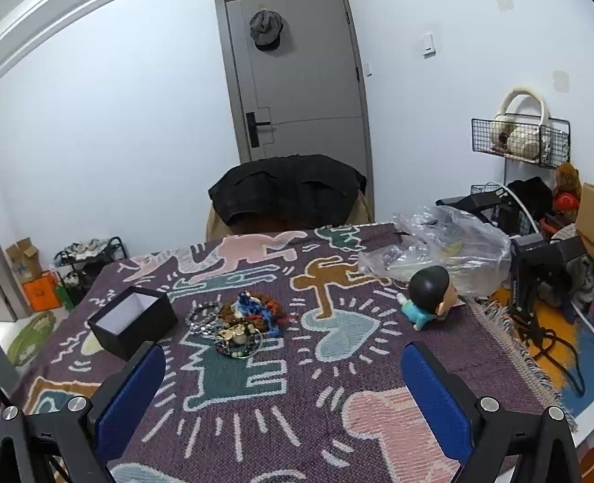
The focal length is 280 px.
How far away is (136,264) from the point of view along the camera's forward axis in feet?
2.117

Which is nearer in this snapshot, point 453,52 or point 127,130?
point 453,52

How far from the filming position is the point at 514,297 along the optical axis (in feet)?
0.990

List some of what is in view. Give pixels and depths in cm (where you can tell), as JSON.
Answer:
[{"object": "small figurine", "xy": [431, 297], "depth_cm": 31.3}, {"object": "wire rack", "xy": [520, 137]}, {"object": "crumpled clear plastic bag", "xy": [442, 246]}, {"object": "black jacket", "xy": [287, 196], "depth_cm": 86.6}]

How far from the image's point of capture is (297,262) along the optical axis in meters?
0.573

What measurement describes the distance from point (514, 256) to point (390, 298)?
0.209m

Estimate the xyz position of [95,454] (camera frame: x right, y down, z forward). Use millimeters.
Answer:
(-48, 50, 39)

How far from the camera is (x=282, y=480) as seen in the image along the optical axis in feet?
0.605

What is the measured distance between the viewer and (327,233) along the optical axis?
2.159ft

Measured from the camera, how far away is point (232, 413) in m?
0.261

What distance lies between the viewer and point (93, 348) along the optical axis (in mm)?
368

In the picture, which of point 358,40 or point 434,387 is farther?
point 358,40

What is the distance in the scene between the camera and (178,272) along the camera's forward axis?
598mm

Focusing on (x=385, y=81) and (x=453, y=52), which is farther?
(x=385, y=81)

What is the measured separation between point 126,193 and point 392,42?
75.68 inches

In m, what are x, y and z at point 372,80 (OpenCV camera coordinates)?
(0.478, -1.011, 1.502)

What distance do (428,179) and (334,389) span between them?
1155mm

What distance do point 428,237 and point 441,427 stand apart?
436 millimetres
